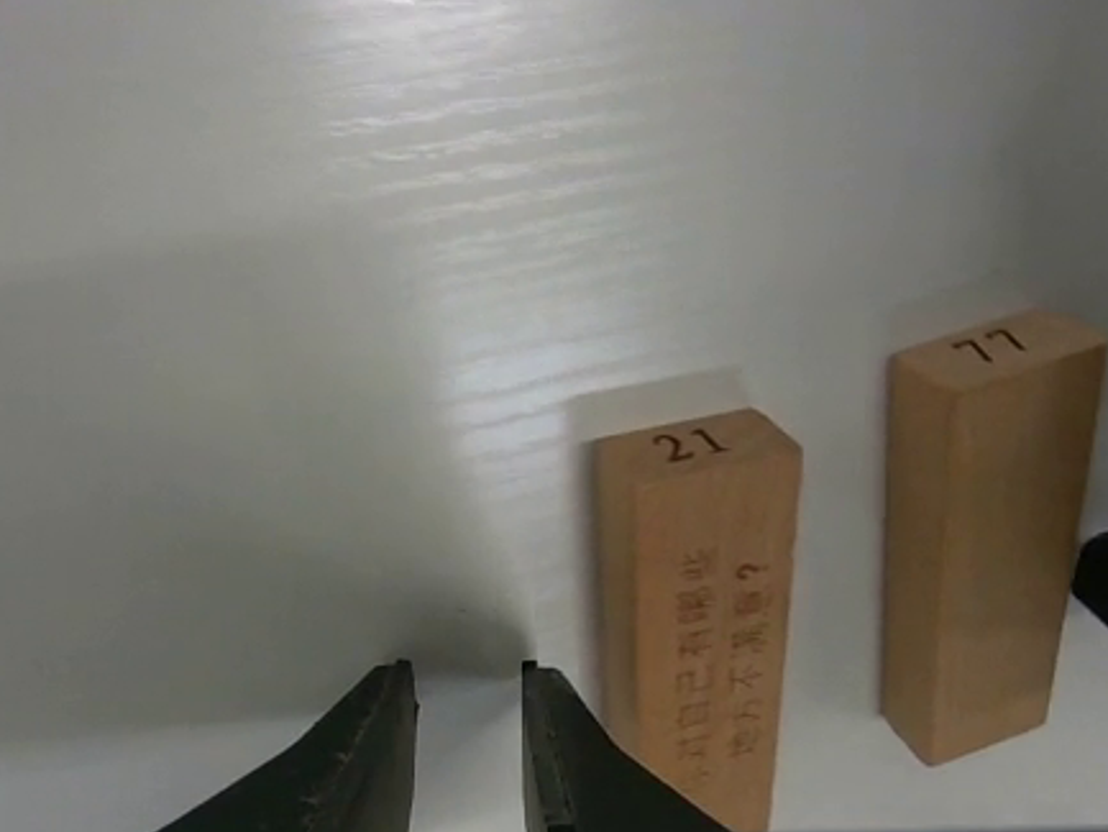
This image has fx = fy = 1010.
The depth of the brown block near (994, 405) is 0.136 metres.
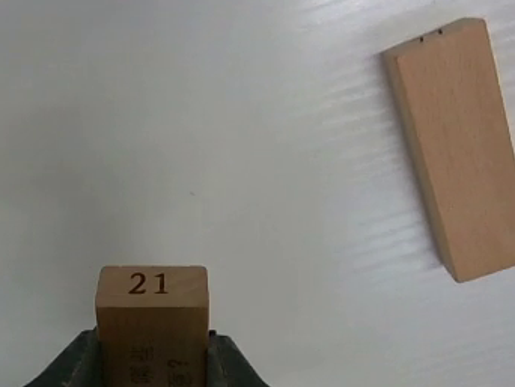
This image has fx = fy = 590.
The depth of the brown block near (443, 77) is 0.160 metres.
